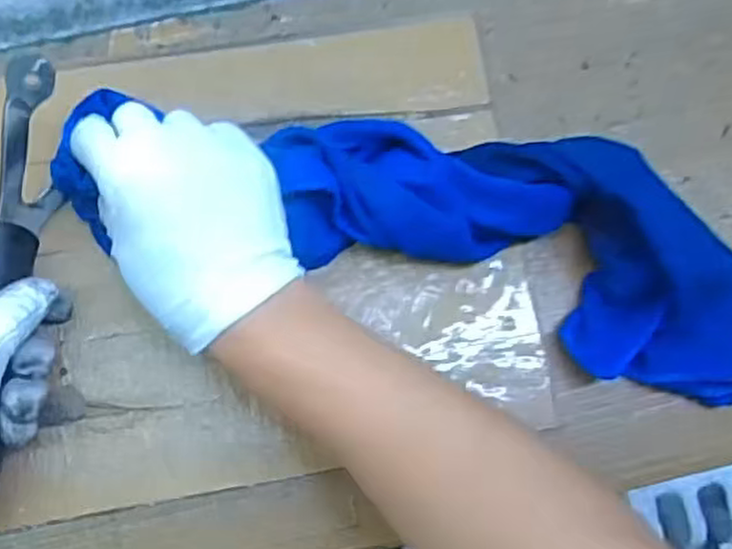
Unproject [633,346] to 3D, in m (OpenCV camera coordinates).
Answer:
(0.135, 0.040, 0.422)

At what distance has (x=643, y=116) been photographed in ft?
1.564

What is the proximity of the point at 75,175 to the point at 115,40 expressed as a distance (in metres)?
0.102

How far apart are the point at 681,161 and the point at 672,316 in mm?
103

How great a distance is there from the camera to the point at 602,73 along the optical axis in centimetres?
47.6

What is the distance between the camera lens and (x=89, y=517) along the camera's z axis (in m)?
0.347

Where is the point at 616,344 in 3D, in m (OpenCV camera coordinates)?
(0.126, 0.039, 0.420)

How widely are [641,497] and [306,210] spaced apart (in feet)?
1.282

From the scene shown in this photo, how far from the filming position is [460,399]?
0.327 m

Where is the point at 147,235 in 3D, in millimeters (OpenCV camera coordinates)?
(-102, -18, 322)

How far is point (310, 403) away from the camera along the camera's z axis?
32.4 centimetres

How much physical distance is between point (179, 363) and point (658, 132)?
309mm

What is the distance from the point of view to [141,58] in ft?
1.349

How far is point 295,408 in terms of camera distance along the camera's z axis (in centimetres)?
33.0

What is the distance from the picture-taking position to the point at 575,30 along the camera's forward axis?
0.474 meters

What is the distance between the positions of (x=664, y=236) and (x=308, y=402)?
0.716ft

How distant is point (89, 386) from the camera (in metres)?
0.359

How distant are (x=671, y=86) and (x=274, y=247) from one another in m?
0.273
